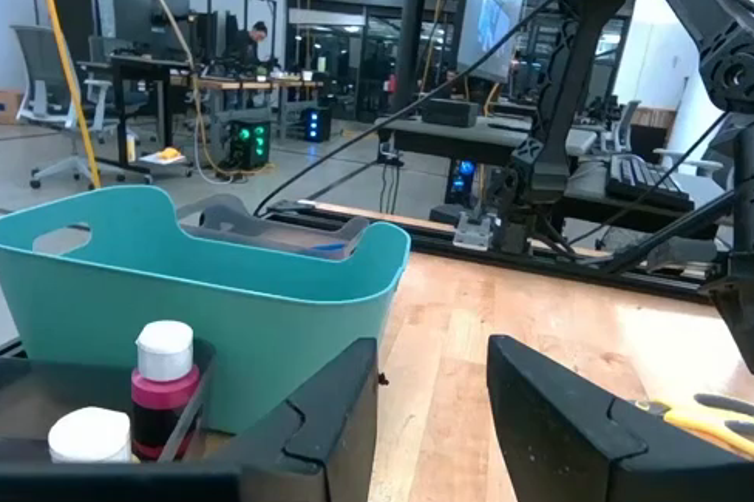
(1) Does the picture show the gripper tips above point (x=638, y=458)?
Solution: Yes.
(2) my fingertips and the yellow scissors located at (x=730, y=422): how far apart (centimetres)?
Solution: 42.9 centimetres.
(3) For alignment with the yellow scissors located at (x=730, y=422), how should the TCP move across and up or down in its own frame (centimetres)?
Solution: 27.9 centimetres to the right / 20.9 centimetres down.
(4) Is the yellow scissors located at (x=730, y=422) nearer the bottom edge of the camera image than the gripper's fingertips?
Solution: Yes.
